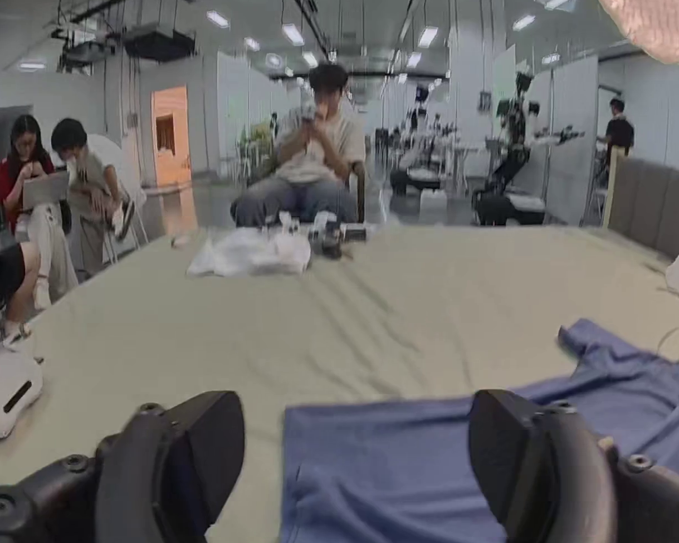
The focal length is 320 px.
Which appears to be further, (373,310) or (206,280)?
(206,280)

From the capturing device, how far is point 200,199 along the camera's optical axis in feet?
15.277

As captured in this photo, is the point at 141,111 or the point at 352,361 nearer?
the point at 352,361

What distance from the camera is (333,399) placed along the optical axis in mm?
415

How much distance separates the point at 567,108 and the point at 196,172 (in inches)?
288.42

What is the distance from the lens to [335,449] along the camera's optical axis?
33.7cm

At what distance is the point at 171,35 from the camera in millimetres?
4852

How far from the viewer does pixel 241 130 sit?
6840 millimetres

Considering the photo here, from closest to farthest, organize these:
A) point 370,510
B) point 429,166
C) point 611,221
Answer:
point 370,510 < point 611,221 < point 429,166

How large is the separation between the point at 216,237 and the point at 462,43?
6.439m

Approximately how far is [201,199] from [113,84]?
14.873 ft

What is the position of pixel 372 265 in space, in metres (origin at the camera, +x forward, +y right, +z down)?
(0.845, 0.088, -0.016)

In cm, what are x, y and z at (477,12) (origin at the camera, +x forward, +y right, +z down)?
(447.0, 271.0, -516.5)

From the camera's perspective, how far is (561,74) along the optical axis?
2446mm

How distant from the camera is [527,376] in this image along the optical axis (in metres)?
0.420

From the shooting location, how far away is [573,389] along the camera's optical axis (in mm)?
363

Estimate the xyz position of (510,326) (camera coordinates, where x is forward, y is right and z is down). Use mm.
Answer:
(548, 328, 110)

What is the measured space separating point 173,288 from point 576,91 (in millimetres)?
3694

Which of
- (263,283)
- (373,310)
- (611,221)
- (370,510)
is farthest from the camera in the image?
(611,221)

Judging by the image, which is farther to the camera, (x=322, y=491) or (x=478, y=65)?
(x=478, y=65)

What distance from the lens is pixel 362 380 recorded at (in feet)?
1.468

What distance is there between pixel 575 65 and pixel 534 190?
1734mm

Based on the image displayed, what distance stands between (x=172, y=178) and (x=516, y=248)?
7811 millimetres
